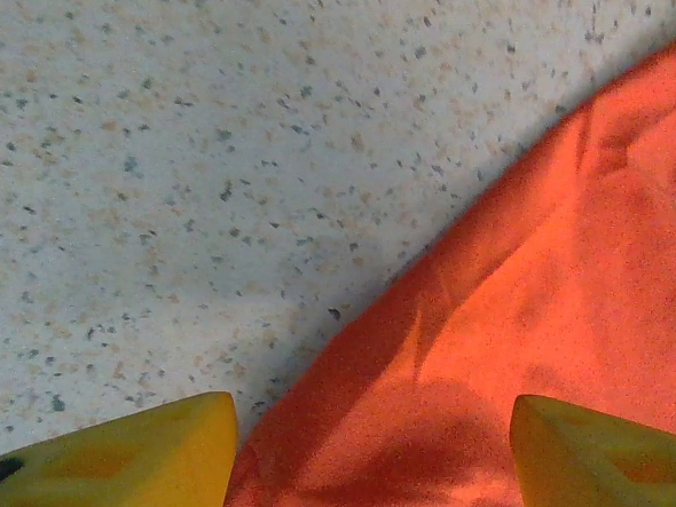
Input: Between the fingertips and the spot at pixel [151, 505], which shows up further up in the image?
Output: the fingertips
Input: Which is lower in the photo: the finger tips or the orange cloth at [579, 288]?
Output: the finger tips
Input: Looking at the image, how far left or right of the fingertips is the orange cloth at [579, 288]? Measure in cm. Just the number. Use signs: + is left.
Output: -6.2
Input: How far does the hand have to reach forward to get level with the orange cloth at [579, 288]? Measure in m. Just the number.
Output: 0.048
